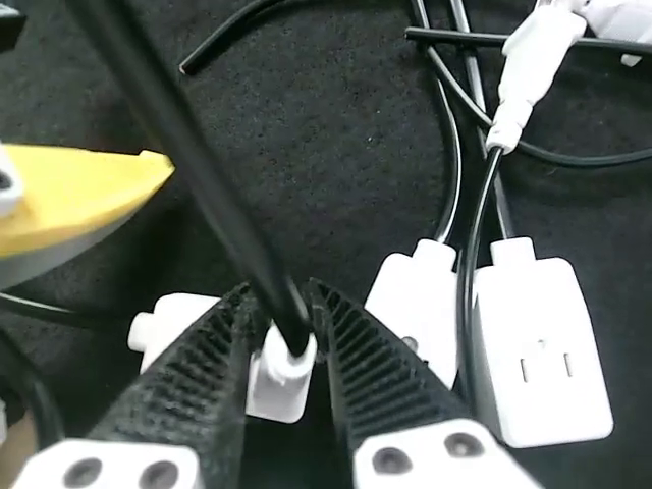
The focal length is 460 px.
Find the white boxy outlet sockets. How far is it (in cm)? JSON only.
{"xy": [540, 345], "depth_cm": 13.5}
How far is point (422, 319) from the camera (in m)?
0.139
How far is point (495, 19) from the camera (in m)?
0.157
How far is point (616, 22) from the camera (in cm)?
14.3
